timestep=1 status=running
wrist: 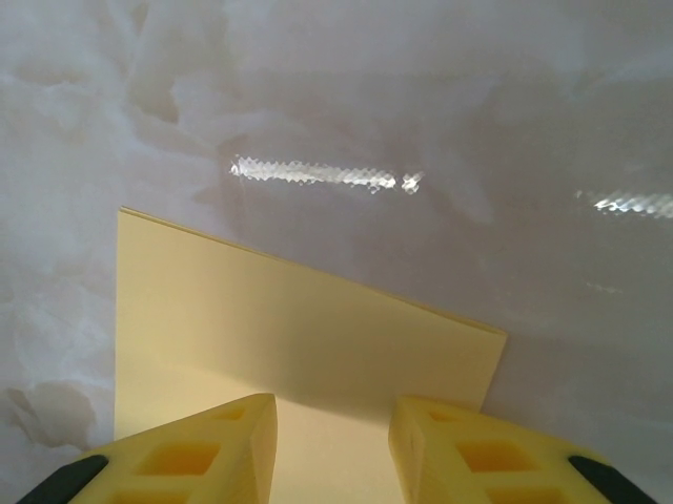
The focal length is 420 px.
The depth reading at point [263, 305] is 10 cm.
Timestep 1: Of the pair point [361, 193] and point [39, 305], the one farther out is point [39, 305].
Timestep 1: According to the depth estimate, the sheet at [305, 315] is 9 cm from the camera.
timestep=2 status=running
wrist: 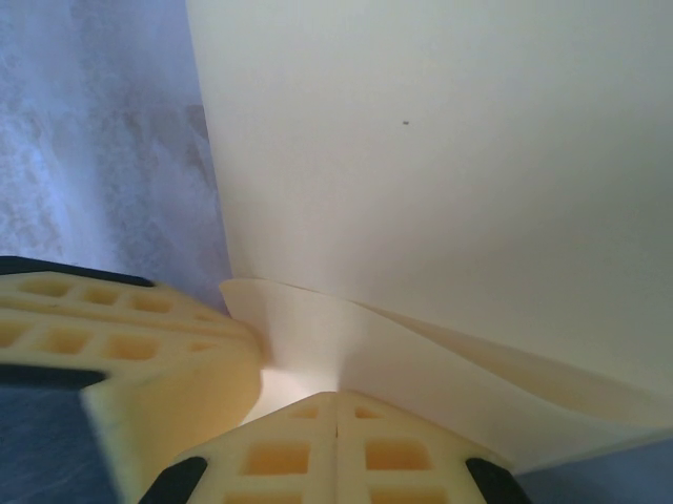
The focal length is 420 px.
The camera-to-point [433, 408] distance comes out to 8 cm.
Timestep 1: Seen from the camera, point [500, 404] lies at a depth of 8 cm.
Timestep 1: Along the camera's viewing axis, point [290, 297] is 9 cm out.
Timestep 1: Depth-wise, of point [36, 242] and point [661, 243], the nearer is point [661, 243].
